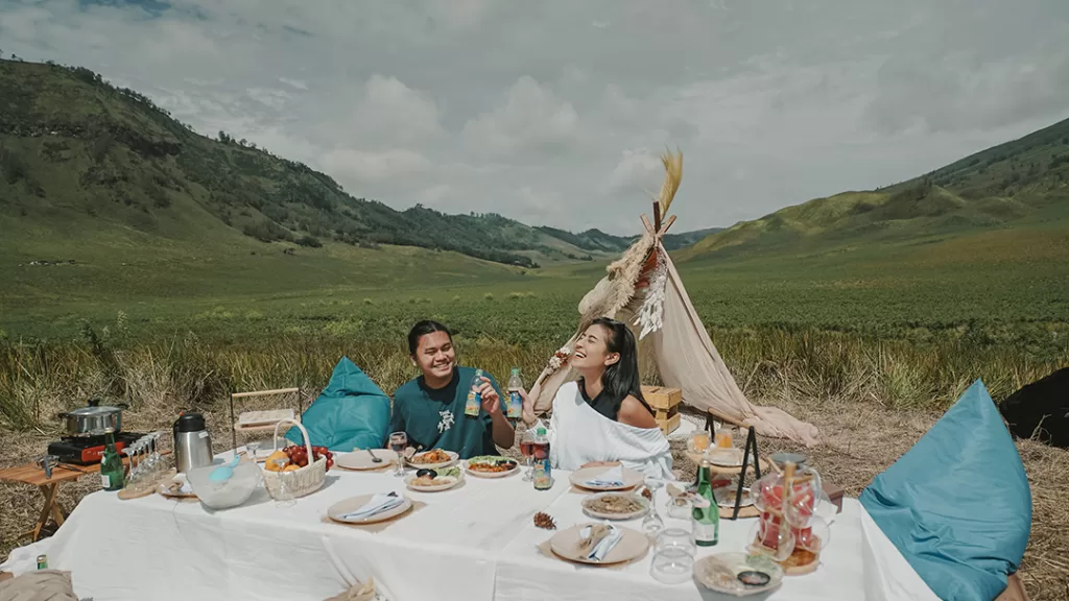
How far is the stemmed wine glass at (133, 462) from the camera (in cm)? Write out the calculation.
Endpoints: (131, 443), (132, 483)
Real size ≈ 19.6 cm
Size in pixels = √((132 - 131)² + (483 - 443)²) = 40 px
Focal length ≈ 630 px
Depth = focal length × real size / size in pixels = 630 × 19.6 / 40 = 308.7 cm
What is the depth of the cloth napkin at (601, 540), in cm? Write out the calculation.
Endpoints: (588, 538), (621, 538)
Real size ≈ 11.6 cm
Size in pixels = 621 - 588 = 33 px
Depth = focal length × real size / size in pixels = 630 × 11.6 / 33 = 221.5 cm
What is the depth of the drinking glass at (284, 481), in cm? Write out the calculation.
Endpoints: (284, 462), (288, 505)
Real size ≈ 19.8 cm
Size in pixels = √((288 - 284)² + (505 - 462)²) = 43 px
Depth = focal length × real size / size in pixels = 630 × 19.8 / 43 = 290.1 cm
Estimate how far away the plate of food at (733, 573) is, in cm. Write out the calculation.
Endpoints: (693, 566), (781, 581)
Real size ≈ 28.4 cm
Size in pixels = √((781 - 693)² + (581 - 566)²) = 89 px
Depth = focal length × real size / size in pixels = 630 × 28.4 / 89 = 201.0 cm
